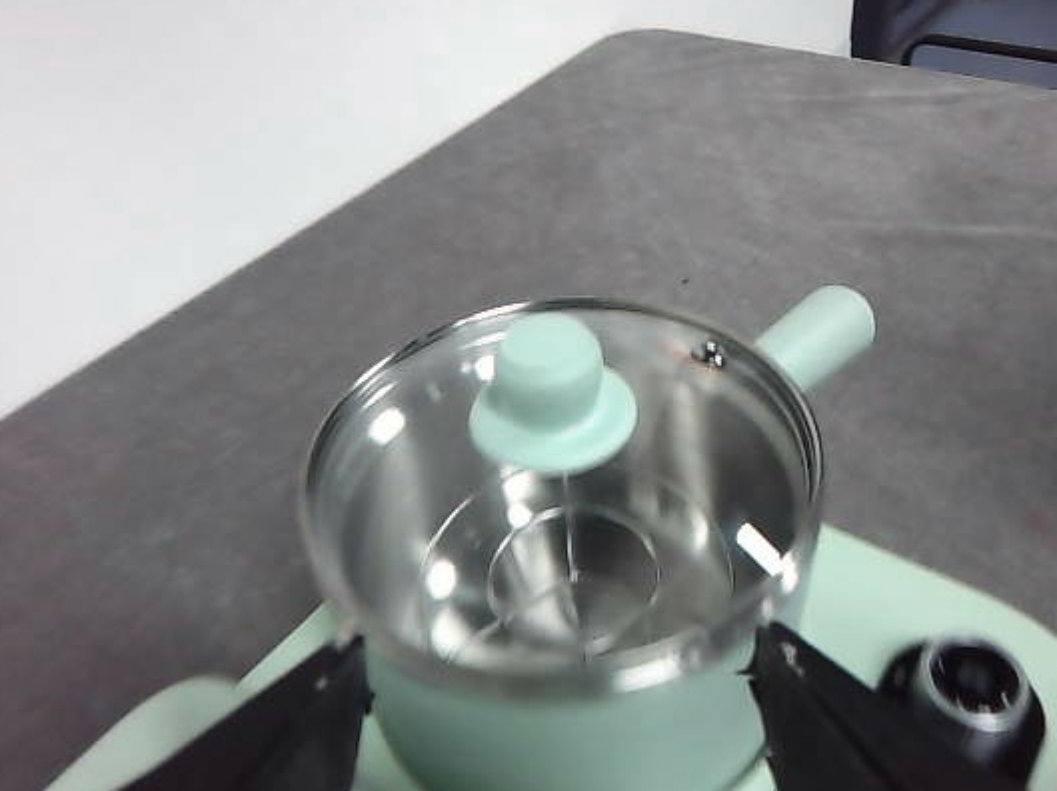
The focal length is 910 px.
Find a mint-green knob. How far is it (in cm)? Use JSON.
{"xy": [556, 412], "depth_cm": 25.1}
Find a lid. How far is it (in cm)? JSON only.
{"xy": [520, 546], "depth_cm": 34.4}
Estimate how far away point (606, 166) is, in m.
0.707
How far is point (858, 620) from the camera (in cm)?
33.0
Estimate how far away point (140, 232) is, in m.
0.580
